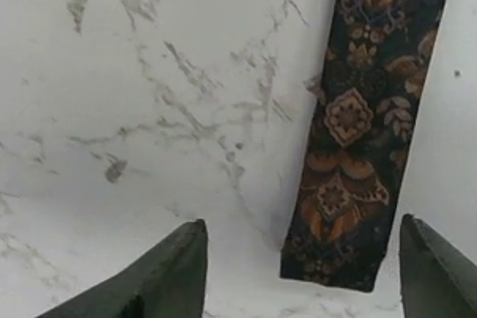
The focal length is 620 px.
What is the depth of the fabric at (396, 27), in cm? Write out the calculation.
Physical size ≈ 3.6 cm
Edges: (335, 11), (435, 38)
Size in the image = √((435 - 335)² + (38 - 11)²) = 104 px
Distance from the camera = focal length × physical size / size in the image = 620 × 3.6 / 104 = 21.5 cm
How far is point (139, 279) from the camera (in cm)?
10.6
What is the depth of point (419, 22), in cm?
21.2
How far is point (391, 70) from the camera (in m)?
0.215
